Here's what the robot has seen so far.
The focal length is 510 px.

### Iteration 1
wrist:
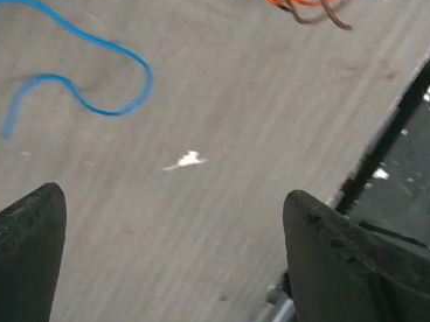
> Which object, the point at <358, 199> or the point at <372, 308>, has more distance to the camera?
the point at <358, 199>
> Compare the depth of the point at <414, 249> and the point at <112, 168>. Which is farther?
the point at <414, 249>

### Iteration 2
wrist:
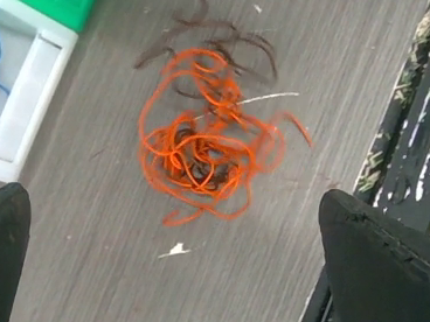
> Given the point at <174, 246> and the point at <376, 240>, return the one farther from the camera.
the point at <174, 246>
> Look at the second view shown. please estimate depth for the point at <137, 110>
about 382 millimetres

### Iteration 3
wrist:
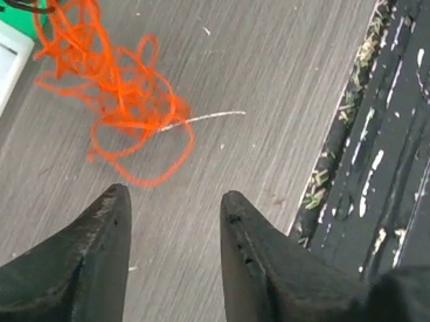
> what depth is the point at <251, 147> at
about 379 millimetres
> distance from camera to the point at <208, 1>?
about 400 millimetres

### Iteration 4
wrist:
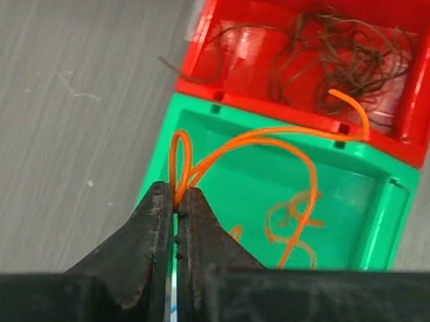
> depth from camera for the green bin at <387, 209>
about 356 millimetres
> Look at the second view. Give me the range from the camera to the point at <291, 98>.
about 376 millimetres
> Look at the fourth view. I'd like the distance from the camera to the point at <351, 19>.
about 402 millimetres
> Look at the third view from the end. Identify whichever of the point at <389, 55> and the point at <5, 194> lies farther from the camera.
the point at <389, 55>
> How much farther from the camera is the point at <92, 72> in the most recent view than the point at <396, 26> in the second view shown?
102 millimetres
